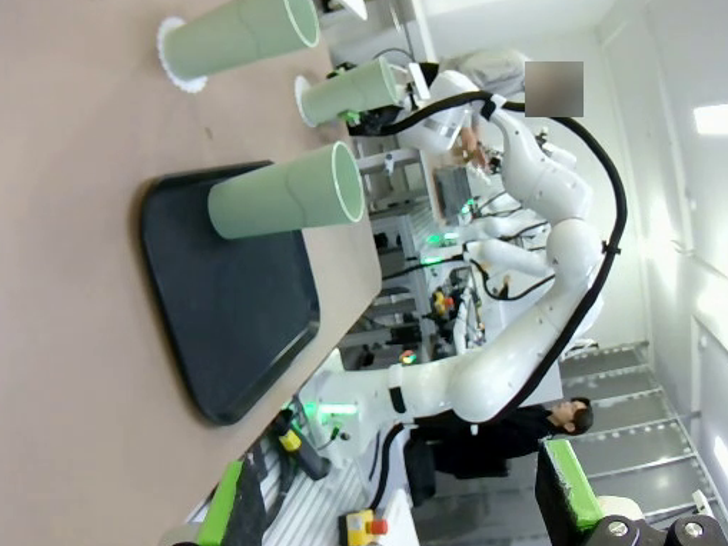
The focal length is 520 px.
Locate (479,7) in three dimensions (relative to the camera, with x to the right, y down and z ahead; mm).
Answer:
(881, -2029, 3568)

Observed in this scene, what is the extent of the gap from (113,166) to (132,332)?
0.150 metres

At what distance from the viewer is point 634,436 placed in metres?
3.778

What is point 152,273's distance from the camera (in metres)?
0.451

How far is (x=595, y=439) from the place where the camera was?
391.2 centimetres

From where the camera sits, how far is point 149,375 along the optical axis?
0.434 m

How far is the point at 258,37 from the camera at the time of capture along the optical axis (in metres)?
0.487

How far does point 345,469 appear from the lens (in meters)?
1.146

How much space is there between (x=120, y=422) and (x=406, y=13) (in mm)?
3652

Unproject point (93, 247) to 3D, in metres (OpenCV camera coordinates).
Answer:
(-0.226, -0.021, 0.395)

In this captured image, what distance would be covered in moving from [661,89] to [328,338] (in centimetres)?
393.5

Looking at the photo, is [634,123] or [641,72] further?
[634,123]

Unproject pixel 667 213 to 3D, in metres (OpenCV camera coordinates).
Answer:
(2.579, -0.506, 3.905)

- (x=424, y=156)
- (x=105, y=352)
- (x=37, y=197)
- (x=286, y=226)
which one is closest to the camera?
(x=37, y=197)

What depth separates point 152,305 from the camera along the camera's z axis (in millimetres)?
456

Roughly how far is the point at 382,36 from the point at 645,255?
3256 millimetres

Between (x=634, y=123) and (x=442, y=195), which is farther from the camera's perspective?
(x=634, y=123)

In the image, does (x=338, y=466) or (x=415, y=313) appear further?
(x=415, y=313)

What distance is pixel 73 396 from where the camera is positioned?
1.136 ft

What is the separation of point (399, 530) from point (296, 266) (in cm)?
83.1

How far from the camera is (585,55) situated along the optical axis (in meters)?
4.427

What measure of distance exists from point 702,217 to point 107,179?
3.954 m

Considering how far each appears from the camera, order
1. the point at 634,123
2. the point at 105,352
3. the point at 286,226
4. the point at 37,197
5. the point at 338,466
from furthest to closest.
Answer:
the point at 634,123, the point at 338,466, the point at 286,226, the point at 105,352, the point at 37,197
